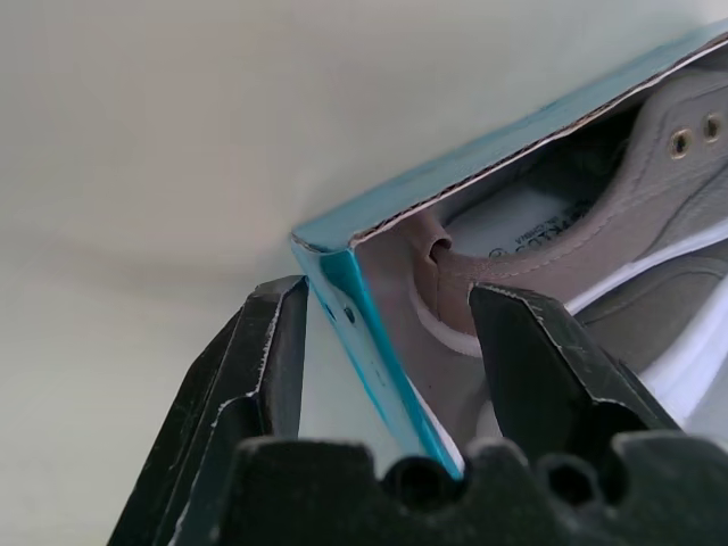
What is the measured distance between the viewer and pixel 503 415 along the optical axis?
89 mm

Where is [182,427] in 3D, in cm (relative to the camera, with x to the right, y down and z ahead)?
(-2.4, 2.1, 6.1)

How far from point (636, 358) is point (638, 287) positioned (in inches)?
0.95

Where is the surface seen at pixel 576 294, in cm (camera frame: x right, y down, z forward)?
(6.2, 0.7, 12.8)

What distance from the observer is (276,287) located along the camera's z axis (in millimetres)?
90

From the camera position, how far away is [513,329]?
3.30 inches

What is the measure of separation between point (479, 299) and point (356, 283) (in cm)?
2.8

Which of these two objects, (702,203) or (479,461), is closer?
(479,461)

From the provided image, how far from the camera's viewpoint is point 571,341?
0.072 m

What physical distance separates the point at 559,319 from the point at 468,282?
0.044 metres

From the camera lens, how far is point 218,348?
7.1 centimetres

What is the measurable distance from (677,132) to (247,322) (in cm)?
13.6

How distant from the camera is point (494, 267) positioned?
12.4 centimetres

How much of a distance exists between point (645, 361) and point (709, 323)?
24 mm

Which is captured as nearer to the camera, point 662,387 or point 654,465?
point 654,465

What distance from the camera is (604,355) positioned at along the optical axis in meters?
0.070

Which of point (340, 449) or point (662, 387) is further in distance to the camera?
point (662, 387)

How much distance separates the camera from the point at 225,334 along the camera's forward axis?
7.3 cm

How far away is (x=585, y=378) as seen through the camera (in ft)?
0.214

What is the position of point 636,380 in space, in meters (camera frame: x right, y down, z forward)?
(0.042, 0.017, 0.067)
